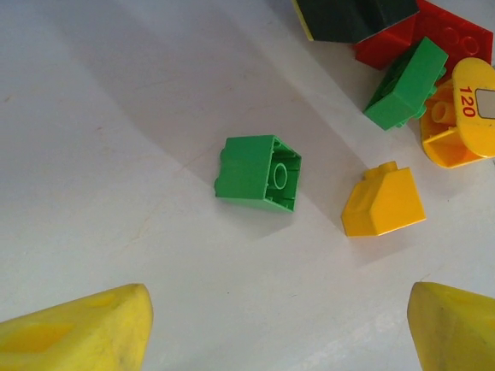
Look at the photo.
[request] In the camera image, which way should you move to go from the rounded yellow lego seen at [464, 124] toward the green hollow brick seen at [259, 173], right or left?
[reply] left
[request] If the wrist turned the camera toward the rounded yellow lego seen at [464, 124], would it be turning left or right?
[reply] right
